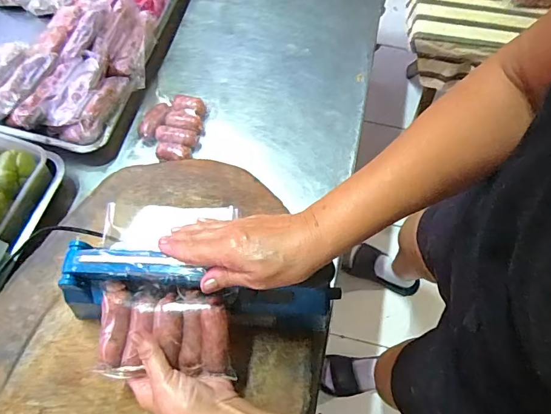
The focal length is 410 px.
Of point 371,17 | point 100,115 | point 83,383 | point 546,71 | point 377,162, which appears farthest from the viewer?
point 371,17

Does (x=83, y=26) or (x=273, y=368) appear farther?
(x=83, y=26)

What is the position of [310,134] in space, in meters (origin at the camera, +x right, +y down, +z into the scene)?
(0.062, -0.129, 0.732)

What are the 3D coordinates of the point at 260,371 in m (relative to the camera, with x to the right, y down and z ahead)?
(-0.018, 0.190, 0.477)

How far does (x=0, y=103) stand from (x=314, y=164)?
20.21 inches

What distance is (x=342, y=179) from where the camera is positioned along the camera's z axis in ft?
2.274

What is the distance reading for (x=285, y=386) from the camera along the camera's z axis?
18.46 inches

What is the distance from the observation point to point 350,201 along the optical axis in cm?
36.5

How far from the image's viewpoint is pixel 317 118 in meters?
0.746

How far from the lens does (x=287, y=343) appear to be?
1.601ft

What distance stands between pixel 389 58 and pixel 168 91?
114.8 centimetres

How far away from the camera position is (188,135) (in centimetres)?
69.3

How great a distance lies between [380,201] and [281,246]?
0.313 ft

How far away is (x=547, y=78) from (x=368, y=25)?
60.1 centimetres

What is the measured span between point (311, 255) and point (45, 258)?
1.208 feet

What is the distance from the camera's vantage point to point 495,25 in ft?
2.446

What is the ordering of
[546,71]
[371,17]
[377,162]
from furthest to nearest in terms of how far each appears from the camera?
[371,17] > [377,162] > [546,71]

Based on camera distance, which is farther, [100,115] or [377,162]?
[100,115]

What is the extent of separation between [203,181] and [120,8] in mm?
369

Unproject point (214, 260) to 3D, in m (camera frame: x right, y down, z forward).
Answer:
(-0.056, 0.048, 0.374)

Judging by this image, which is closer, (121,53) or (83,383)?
(83,383)

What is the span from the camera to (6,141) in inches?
25.12

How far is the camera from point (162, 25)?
2.521ft
